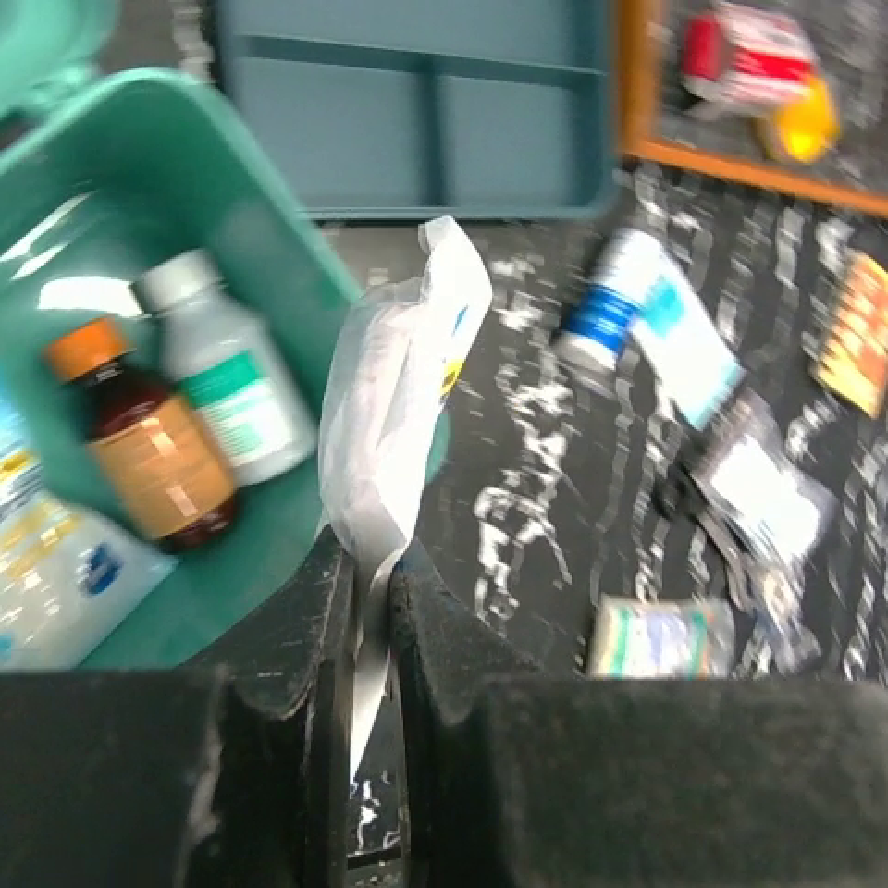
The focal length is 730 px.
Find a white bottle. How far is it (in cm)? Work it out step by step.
Position in the image: (221, 356)
Endpoints: (159, 266), (294, 466)
Span in pixels = sqrt((294 - 159)^2 + (466 - 266)^2) = 241 px
True span ≈ 9.9 cm
Depth = focal length * true span / span in pixels = 730 * 9.9 / 241 = 30.0 cm
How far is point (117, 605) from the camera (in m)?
0.308
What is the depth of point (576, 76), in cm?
40.0
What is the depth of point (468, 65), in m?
0.369
